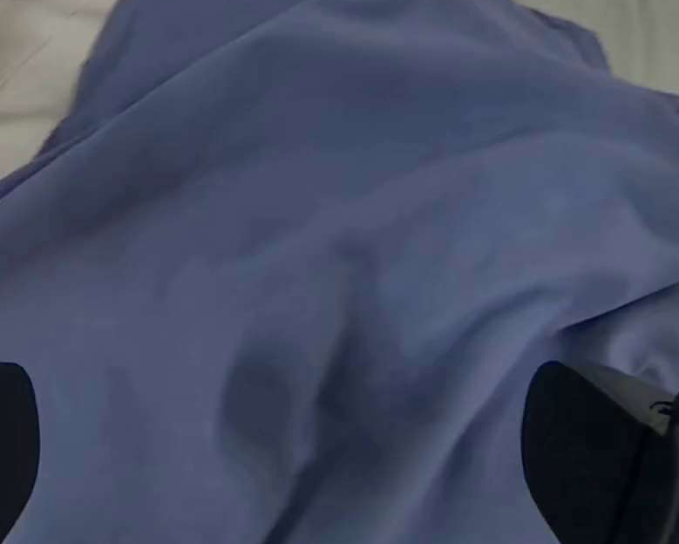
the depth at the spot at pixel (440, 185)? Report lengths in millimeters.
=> Around 192 mm.
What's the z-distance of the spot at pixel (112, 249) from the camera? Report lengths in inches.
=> 7 in, roughly.
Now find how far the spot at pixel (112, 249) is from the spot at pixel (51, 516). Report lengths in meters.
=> They're about 0.09 m apart.
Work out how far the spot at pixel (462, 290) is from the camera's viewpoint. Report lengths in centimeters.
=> 18 cm.
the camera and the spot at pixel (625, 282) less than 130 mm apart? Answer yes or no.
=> No.
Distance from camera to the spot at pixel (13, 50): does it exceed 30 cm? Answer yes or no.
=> No.
